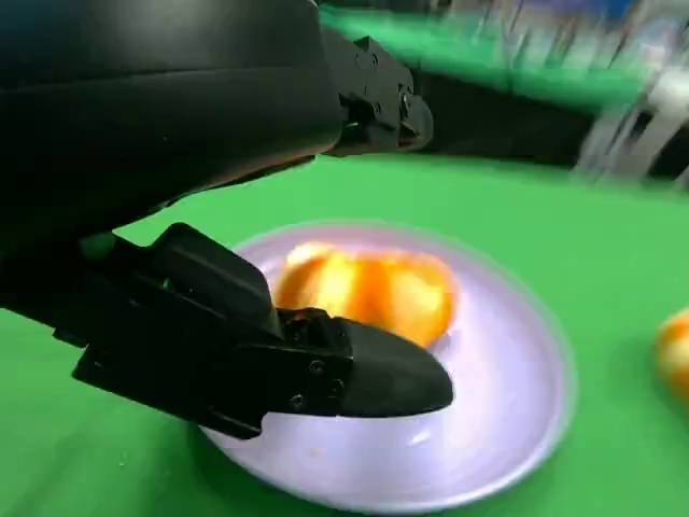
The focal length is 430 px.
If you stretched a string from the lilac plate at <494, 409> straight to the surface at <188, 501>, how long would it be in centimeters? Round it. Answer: 14
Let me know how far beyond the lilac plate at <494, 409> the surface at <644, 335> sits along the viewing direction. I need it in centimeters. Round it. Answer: 8
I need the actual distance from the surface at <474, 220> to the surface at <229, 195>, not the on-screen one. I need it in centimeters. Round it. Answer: 23
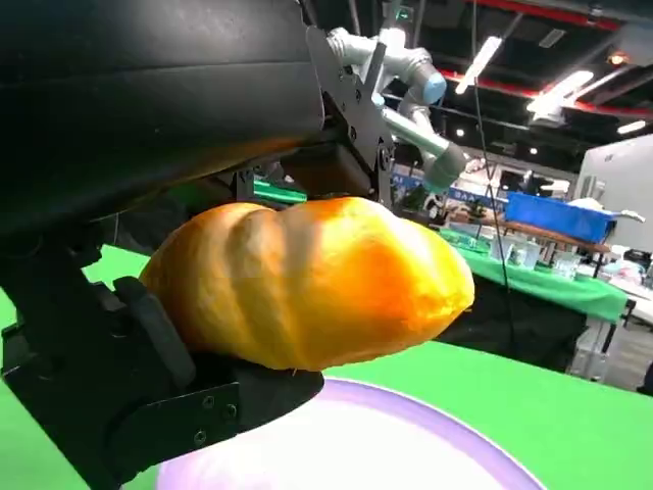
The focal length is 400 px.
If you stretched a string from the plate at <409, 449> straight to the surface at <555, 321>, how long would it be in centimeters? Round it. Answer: 76
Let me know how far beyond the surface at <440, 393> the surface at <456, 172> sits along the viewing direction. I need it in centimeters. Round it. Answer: 118
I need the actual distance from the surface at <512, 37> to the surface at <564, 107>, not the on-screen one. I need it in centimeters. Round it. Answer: 127
